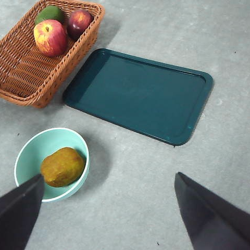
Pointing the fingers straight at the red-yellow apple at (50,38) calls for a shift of 4.8 inches left and 2.4 inches up.
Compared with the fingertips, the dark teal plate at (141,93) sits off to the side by 2.4 inches right.
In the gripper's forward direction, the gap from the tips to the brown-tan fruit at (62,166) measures 8.4 inches.
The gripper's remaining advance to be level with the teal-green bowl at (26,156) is 9.2 inches.
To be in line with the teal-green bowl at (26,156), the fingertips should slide 5.3 inches left.
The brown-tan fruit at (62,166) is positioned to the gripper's left.
